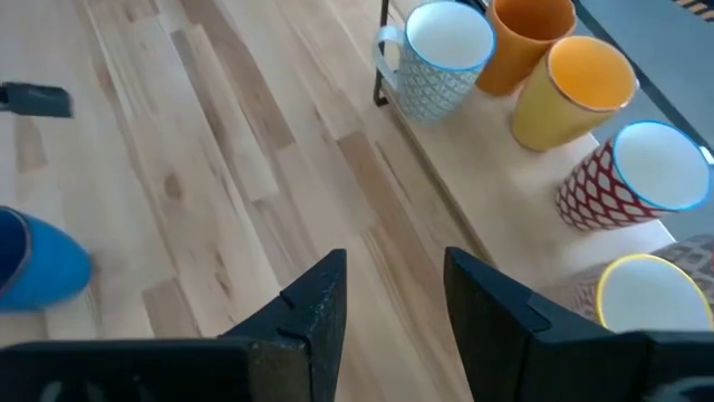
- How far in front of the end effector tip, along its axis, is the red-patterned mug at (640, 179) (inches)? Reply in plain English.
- The along-axis distance from the fingertips to the red-patterned mug at (640, 179) works out to 7.3 in.
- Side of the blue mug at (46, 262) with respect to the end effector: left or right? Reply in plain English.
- In this image, the blue mug at (46, 262) sits on the gripper's left.
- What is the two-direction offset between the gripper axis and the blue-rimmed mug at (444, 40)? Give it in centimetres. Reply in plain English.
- To center the blue-rimmed mug at (444, 40) on the tool axis, the gripper moves 6.7 cm to the right and 7.9 cm up.
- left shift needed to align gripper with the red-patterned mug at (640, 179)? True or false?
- false
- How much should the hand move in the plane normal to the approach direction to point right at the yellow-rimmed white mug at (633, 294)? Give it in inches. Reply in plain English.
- In the end effector's frame, pointing the fingers straight at the yellow-rimmed white mug at (633, 294) calls for a shift of 7.2 in to the right and 3.8 in down.
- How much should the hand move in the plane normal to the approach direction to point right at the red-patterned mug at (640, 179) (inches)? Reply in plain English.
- Aligning the claw with the red-patterned mug at (640, 179) in the gripper's own frame takes 8.5 in to the right and 1.2 in down.
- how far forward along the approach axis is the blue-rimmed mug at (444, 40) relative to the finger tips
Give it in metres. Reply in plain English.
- The remaining forward travel before the fingers are even with the blue-rimmed mug at (444, 40) is 0.286 m.
